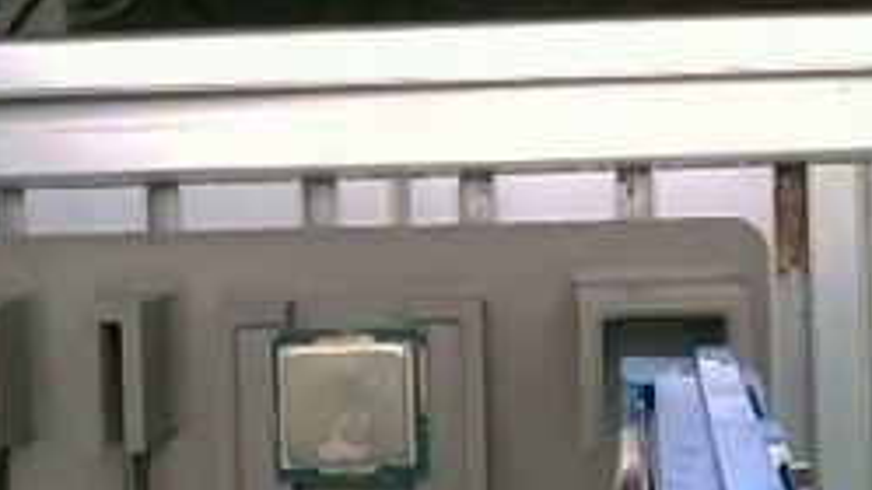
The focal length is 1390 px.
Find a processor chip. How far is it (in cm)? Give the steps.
Pixel: (351, 386)
Edge pixels: (348, 334), (353, 481)
Apparent span = sqrt((353 - 348)^2 + (481 - 334)^2) = 147 px
Actual span: about 3.6 cm
Depth = focal length * actual span / apparent span = 1390 * 3.6 / 147 = 34.0 cm
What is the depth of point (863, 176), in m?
0.355
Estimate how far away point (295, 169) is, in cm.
35.2
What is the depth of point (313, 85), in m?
0.351
